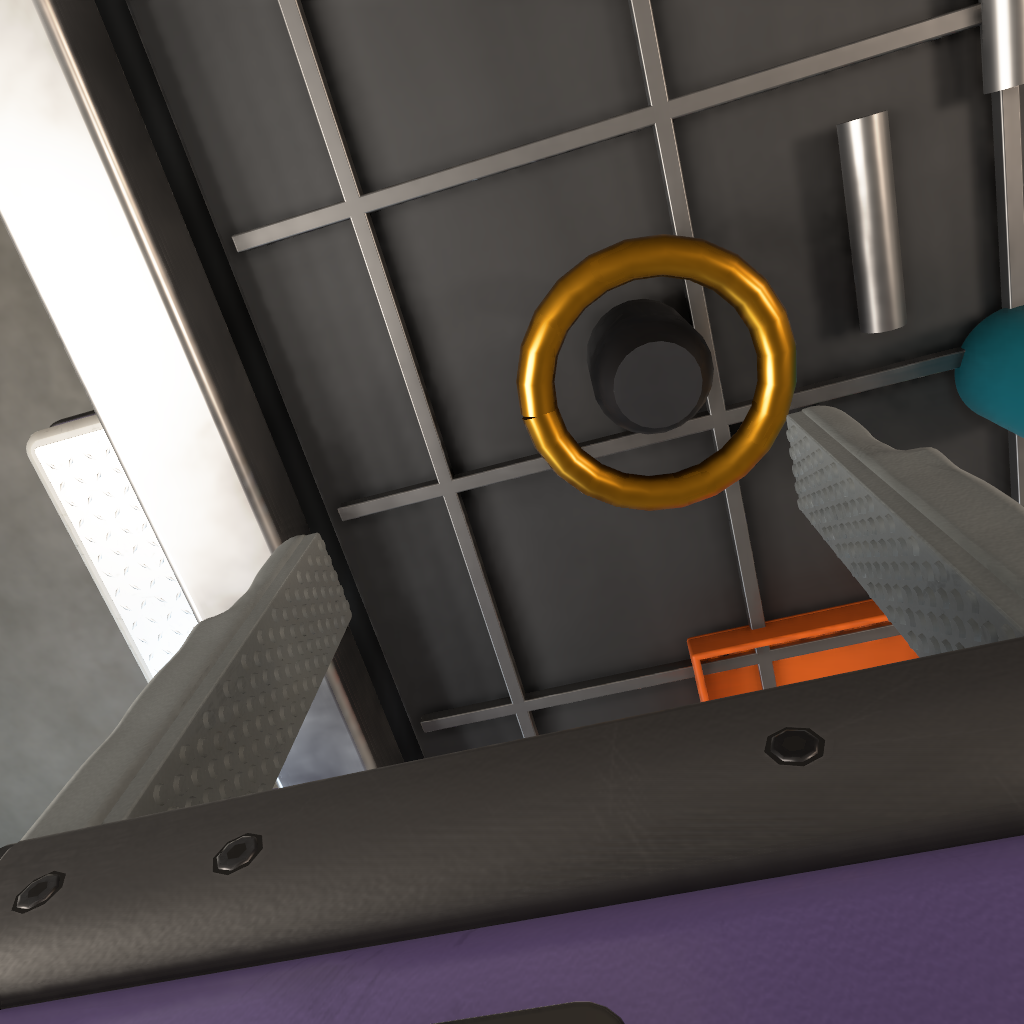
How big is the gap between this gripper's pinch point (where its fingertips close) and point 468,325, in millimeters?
219

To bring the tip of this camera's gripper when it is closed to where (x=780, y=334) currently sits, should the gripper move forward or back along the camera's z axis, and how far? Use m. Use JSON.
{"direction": "forward", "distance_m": 0.125}

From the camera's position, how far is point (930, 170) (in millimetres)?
347

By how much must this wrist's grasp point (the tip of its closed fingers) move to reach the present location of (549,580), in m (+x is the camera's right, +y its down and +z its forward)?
(0.010, 0.036, 0.246)

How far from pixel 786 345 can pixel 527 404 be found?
0.106m

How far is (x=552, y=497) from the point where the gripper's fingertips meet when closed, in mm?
228

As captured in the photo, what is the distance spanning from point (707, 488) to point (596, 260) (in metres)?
0.106

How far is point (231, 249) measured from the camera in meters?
0.372

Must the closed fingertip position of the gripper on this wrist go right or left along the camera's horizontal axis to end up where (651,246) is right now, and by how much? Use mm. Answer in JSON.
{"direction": "right", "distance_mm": 43}

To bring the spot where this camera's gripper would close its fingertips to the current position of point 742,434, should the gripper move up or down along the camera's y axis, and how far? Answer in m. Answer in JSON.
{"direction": "up", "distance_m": 0.035}

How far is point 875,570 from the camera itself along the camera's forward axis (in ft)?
0.436

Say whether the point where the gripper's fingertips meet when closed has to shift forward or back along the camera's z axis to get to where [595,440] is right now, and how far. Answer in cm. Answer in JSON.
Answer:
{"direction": "forward", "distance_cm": 21.0}

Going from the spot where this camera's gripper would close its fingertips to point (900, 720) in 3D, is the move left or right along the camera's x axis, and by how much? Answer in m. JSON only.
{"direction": "right", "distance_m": 0.022}

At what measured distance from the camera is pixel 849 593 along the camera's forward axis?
1.400ft

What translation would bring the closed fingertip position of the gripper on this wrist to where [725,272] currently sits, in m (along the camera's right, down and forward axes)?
(0.072, -0.094, 0.117)

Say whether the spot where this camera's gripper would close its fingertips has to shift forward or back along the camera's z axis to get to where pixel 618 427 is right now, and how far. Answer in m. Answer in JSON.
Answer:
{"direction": "forward", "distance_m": 0.212}

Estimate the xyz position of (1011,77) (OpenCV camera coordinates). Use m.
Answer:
(0.201, -0.175, 0.316)

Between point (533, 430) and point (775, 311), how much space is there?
10.7cm

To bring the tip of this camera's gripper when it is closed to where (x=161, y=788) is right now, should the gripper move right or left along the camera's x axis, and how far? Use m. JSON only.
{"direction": "left", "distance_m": 0.059}

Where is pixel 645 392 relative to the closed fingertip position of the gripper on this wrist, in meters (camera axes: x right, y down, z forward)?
(0.044, -0.051, 0.136)
